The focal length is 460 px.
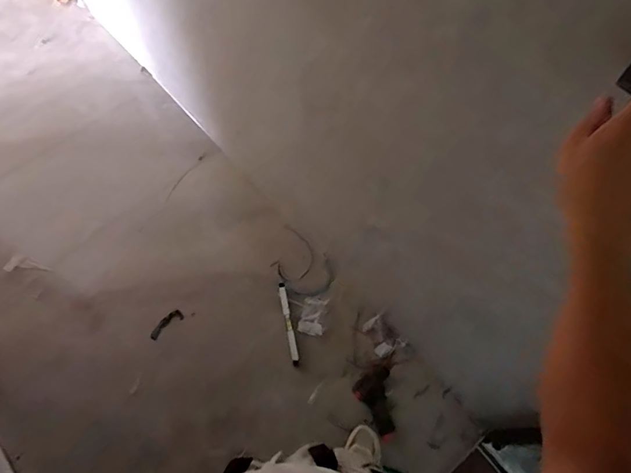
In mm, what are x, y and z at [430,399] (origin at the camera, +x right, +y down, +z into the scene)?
(391, 555, 1577)

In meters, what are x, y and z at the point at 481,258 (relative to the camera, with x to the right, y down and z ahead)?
(0.552, 0.072, 1.535)

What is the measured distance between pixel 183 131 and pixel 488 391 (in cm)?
157.8

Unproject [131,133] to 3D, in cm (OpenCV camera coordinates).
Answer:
(-81.5, -45.4, 205.1)

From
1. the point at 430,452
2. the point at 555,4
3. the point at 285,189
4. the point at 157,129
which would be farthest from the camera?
the point at 157,129

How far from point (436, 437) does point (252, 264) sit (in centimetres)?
87.8

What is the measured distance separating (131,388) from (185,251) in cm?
51.4

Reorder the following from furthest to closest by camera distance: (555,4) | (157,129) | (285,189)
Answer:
(157,129), (285,189), (555,4)

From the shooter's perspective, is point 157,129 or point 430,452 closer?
point 430,452

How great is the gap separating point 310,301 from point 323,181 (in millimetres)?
469

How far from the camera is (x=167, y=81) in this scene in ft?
7.05

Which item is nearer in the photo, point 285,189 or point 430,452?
point 430,452

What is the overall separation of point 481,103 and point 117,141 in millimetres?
1814

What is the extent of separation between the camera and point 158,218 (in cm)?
185.5

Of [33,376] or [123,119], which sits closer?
[33,376]

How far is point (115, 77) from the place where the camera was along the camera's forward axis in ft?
6.98

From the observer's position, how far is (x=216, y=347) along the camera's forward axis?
1.62m

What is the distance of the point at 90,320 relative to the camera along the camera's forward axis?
1646 mm

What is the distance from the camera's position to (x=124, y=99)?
211.1 centimetres

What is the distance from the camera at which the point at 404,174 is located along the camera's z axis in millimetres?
1639

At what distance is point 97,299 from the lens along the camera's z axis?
1.68m

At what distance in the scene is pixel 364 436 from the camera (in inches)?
58.61

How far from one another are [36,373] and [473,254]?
1527mm
